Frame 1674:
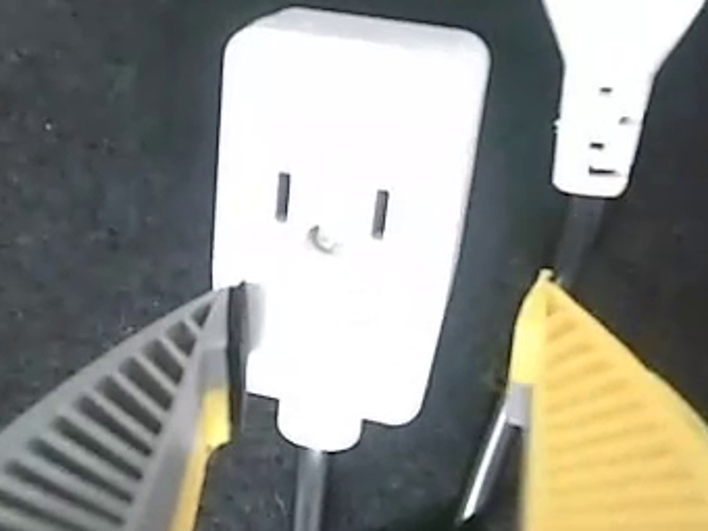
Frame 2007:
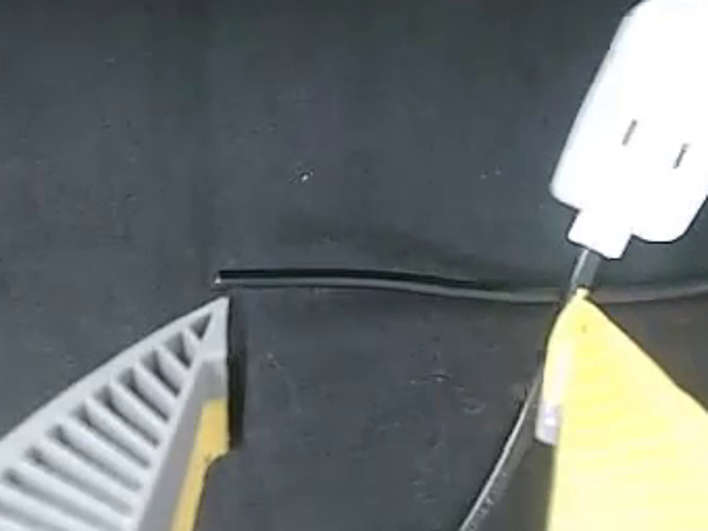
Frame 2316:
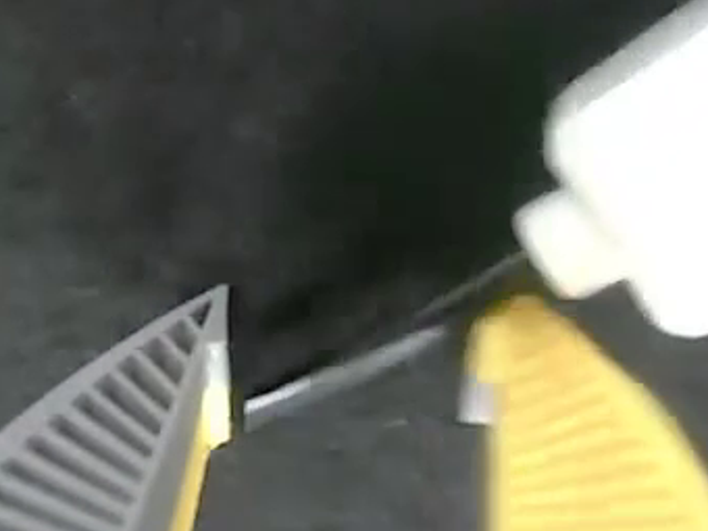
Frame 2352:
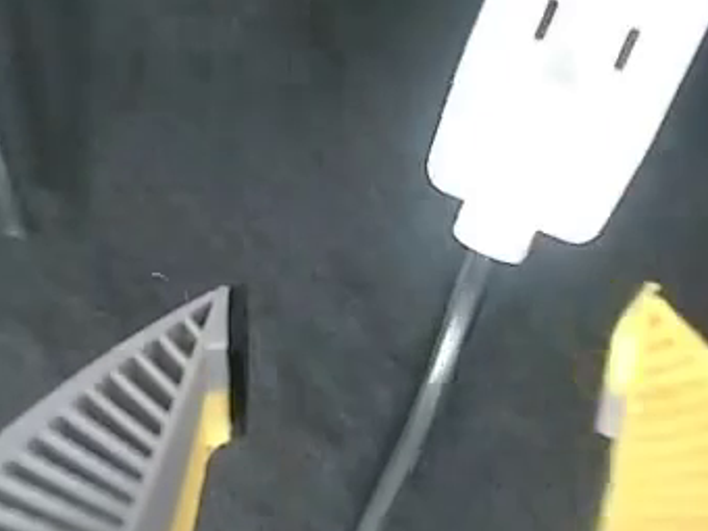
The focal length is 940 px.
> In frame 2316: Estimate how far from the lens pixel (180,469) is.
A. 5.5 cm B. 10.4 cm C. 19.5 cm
B. 10.4 cm
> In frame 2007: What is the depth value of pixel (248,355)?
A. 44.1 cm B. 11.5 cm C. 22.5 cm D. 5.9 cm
C. 22.5 cm
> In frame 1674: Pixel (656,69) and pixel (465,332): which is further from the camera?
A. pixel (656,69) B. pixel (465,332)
B. pixel (465,332)
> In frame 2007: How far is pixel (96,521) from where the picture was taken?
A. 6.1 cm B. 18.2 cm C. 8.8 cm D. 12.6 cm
C. 8.8 cm
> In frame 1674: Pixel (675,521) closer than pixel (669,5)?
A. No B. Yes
B. Yes
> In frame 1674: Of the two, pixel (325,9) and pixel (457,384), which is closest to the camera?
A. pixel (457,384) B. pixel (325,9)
B. pixel (325,9)
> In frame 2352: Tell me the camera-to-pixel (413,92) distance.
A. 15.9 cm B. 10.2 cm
A. 15.9 cm
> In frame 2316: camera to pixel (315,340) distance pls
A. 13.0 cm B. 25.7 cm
A. 13.0 cm
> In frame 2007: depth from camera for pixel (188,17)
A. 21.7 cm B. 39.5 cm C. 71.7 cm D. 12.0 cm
A. 21.7 cm
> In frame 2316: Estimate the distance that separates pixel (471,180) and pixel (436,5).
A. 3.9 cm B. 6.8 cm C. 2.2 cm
C. 2.2 cm
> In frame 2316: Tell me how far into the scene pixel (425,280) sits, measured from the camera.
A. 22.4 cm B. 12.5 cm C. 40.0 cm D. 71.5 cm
B. 12.5 cm
